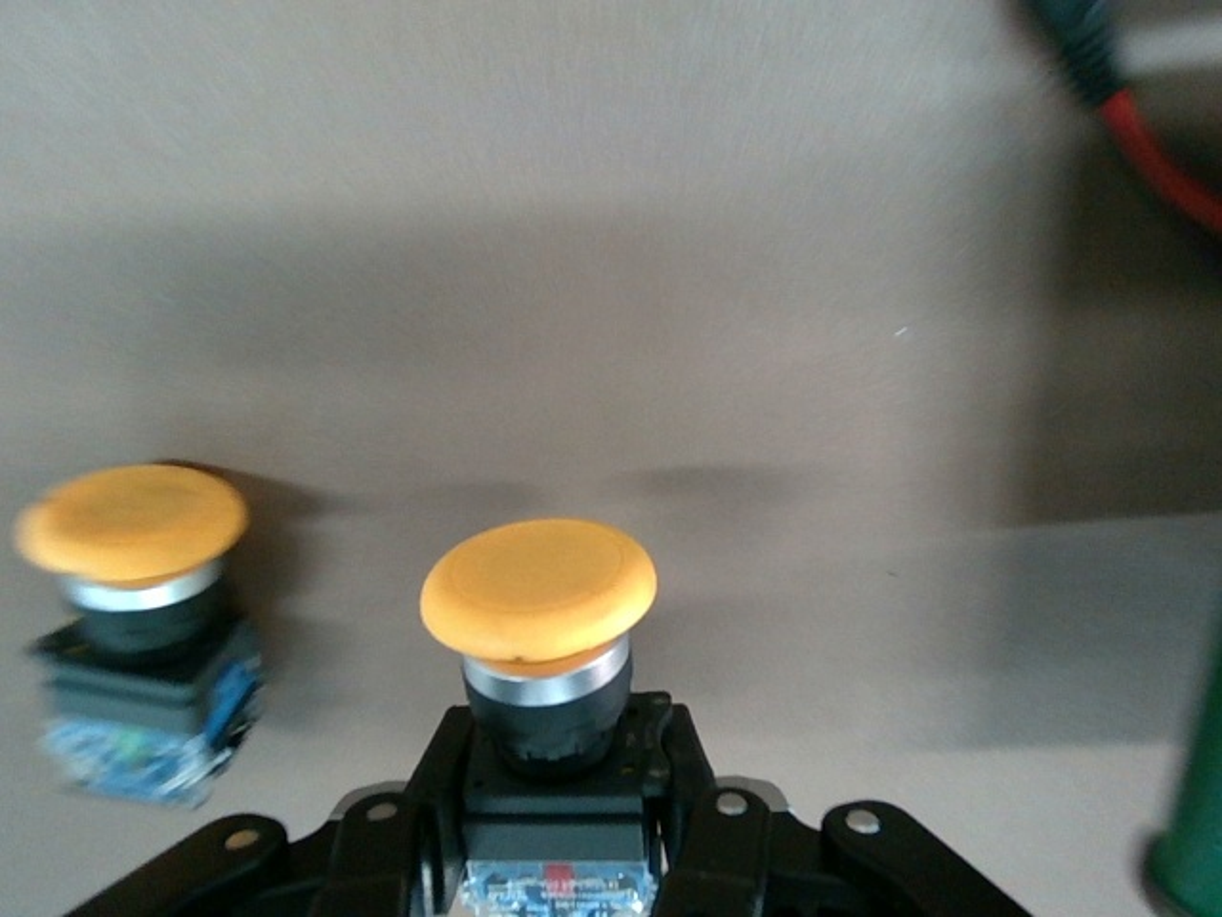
Width-wise, the yellow button seen at (541, 591) comes in at 3.9 cm.
Looking through the camera, the yellow button seen at (541, 591) is about 12.1 cm away.
